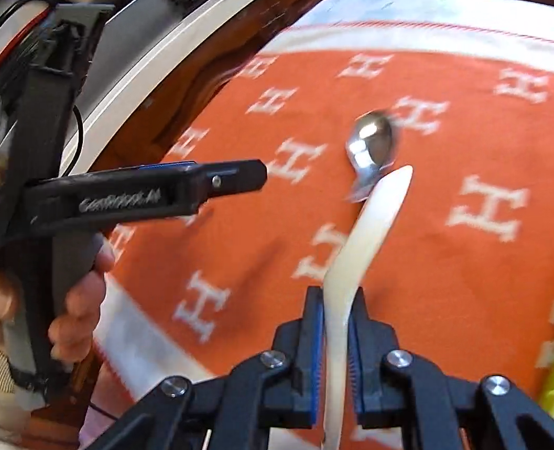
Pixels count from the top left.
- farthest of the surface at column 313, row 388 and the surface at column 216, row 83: The surface at column 216, row 83
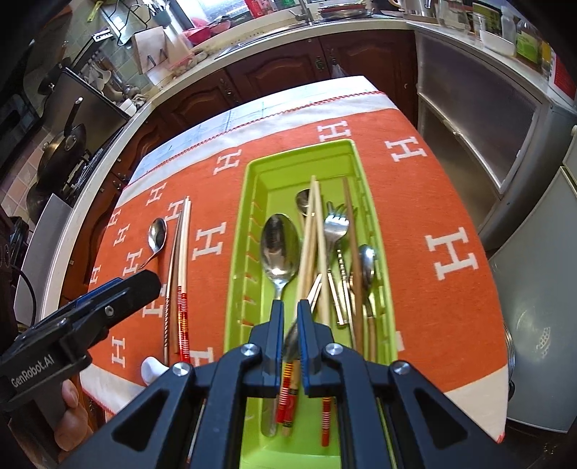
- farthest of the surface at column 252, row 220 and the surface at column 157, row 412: The surface at column 252, row 220
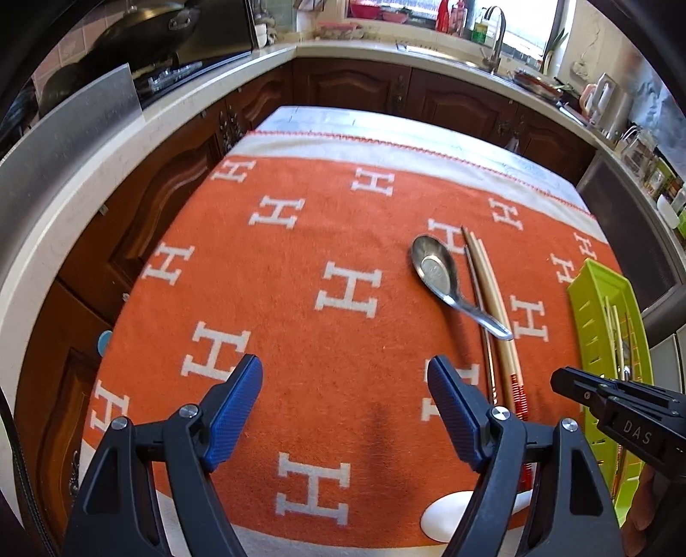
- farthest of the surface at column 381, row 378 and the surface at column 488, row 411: The surface at column 381, row 378
